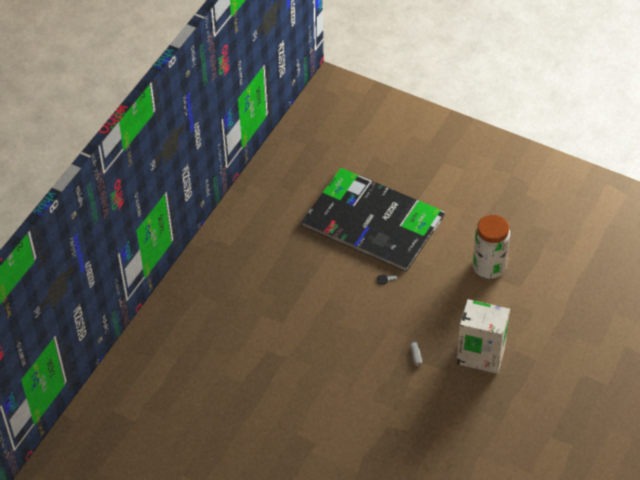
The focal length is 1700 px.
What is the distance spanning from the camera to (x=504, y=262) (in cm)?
329.4

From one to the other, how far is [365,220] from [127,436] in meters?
0.662

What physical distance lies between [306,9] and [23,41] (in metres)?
1.488

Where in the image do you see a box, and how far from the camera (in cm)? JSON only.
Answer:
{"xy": [482, 336], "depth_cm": 310.5}

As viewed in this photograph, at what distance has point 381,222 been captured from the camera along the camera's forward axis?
339.5 cm

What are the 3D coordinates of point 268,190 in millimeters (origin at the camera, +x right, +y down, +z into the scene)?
(-105, -101, 3469)

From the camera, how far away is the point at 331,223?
339.6 cm

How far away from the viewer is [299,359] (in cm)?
321.2

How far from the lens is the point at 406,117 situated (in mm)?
3586

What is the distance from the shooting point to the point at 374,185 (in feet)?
11.335

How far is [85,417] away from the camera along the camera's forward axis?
10.303 ft

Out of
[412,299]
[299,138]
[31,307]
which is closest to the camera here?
[31,307]

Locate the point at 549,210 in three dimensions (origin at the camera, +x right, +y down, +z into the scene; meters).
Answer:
(0.463, -0.060, 3.424)

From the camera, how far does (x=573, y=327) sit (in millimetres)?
3246

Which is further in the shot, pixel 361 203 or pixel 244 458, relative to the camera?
pixel 361 203

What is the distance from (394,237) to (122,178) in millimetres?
620

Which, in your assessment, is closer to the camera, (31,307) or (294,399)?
(31,307)

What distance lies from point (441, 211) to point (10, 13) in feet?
6.237
